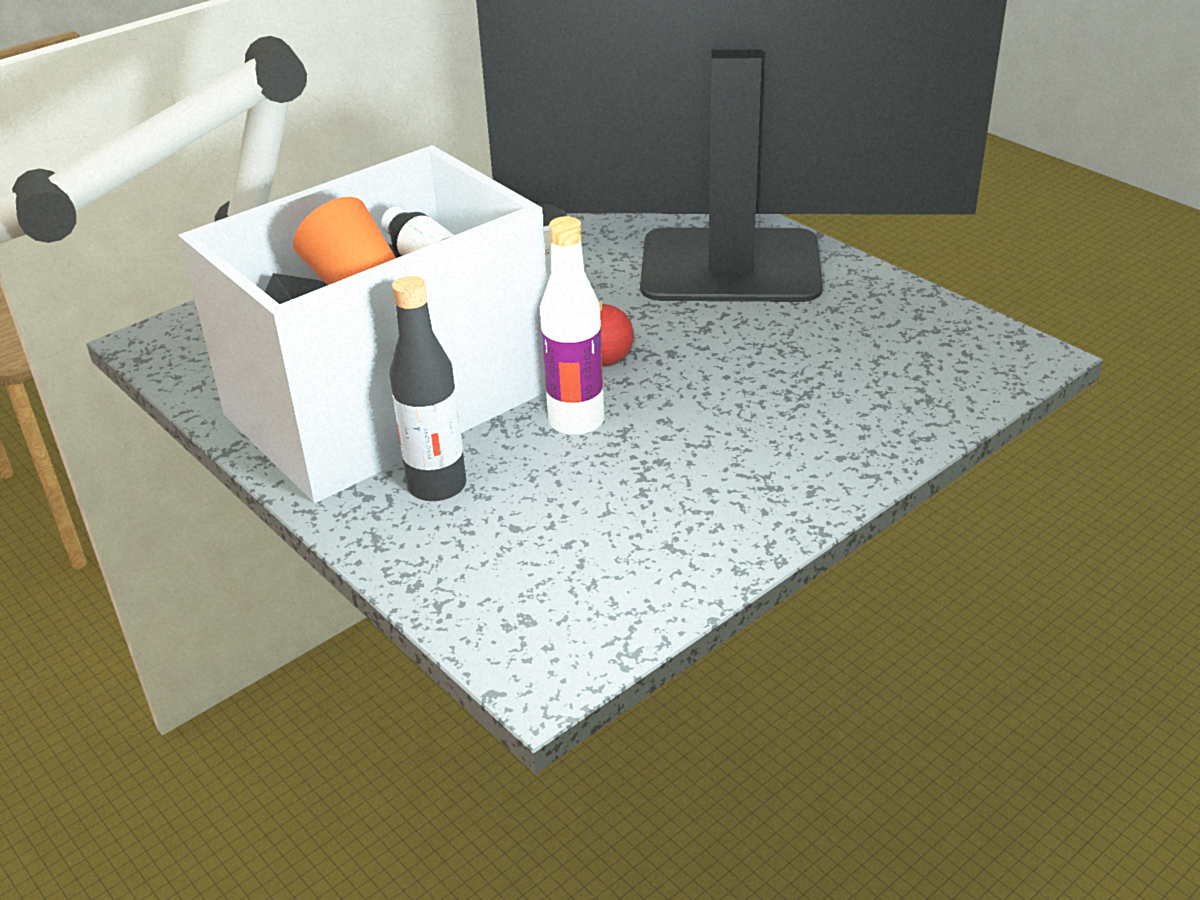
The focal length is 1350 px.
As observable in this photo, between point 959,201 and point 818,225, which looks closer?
point 959,201

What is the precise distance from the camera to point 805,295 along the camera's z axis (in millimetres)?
1608

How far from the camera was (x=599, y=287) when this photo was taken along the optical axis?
5.438 feet

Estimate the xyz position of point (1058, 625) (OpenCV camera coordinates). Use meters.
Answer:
(0.815, 0.312, 2.405)

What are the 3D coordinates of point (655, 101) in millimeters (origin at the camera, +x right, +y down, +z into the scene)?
(64, -401, 1557)

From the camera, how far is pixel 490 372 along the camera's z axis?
141.7 centimetres

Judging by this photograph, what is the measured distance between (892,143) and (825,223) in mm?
2079

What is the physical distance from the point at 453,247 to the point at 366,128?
2.571 feet

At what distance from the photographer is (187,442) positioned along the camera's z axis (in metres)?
1.455

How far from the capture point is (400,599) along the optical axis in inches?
48.47

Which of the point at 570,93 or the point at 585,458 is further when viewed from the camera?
the point at 570,93

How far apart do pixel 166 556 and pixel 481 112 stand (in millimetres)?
855

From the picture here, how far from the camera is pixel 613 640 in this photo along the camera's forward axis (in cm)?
118.0

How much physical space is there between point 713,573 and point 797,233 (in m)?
0.638

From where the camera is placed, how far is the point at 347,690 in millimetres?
2343

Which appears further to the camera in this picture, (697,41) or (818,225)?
(818,225)

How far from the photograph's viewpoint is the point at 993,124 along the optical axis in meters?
3.997

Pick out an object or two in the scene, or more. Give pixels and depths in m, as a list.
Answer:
- bottle (571, 336): 1.347 m
